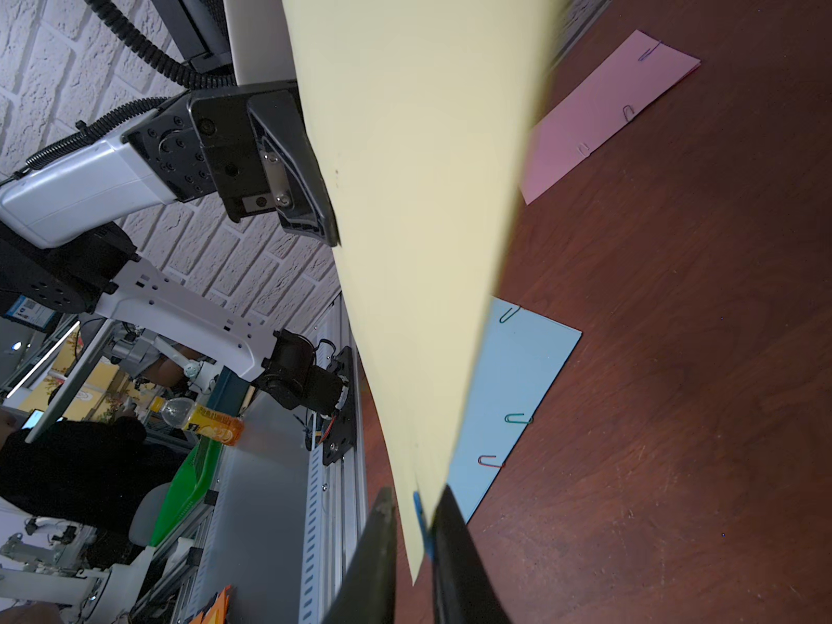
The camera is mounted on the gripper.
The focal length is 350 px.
**Question:** how far is the light blue document at (518, 378) off the gripper centerline, left or right, in centimetres? Answer in a sentence.
**Answer:** Centering the tool tip on the light blue document at (518, 378) calls for a sideways translation of 9.7 centimetres to the right.

**Question:** What is the remaining forward travel for the fingers to reach the light blue document at (518, 378), in centimetres? Answer in a sentence.
**Answer:** Moving straight along its axis, the tool tip reaches the level of the light blue document at (518, 378) after 21.2 centimetres.

